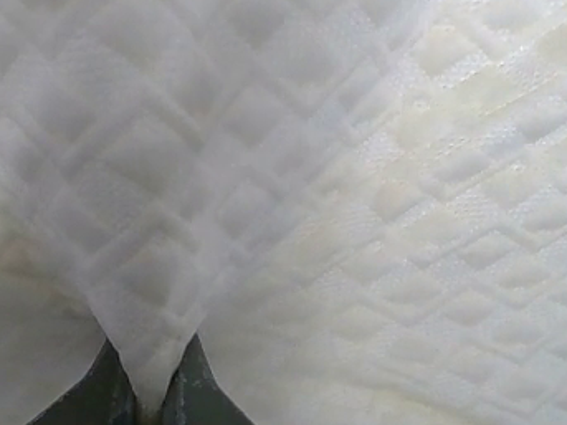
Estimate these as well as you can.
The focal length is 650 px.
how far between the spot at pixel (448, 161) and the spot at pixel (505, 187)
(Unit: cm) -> 1.8
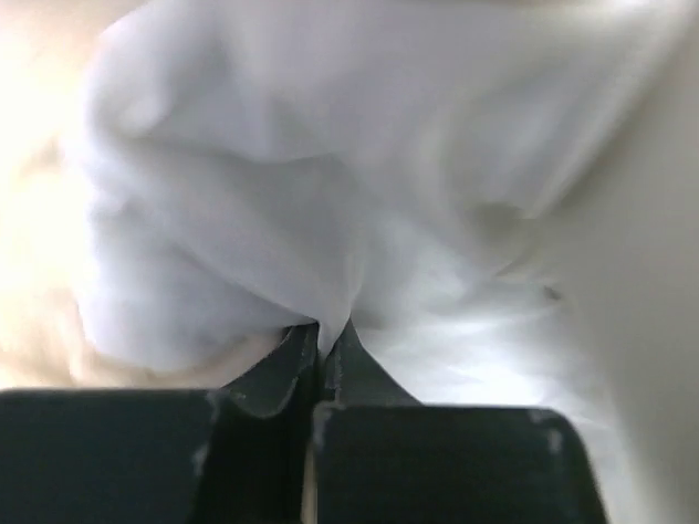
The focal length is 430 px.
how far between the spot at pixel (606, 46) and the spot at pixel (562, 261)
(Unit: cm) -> 6.5
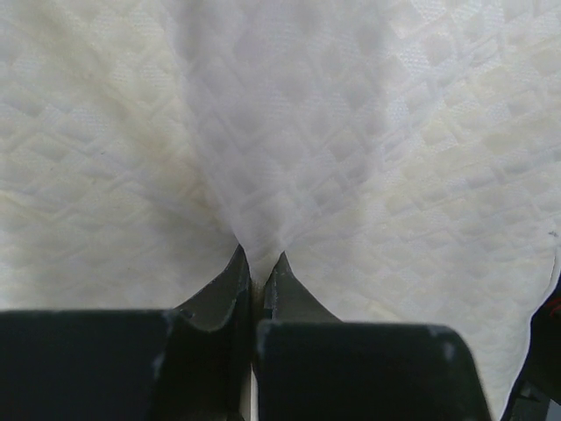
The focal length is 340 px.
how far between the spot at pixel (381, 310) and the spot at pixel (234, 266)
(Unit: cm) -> 9.9
